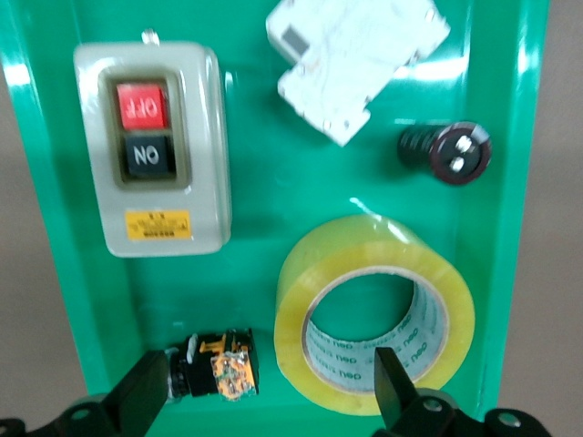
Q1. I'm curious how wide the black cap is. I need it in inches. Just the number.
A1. 1.0

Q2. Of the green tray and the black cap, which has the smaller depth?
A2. black cap

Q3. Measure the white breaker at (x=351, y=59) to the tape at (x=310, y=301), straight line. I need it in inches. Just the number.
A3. 4.8

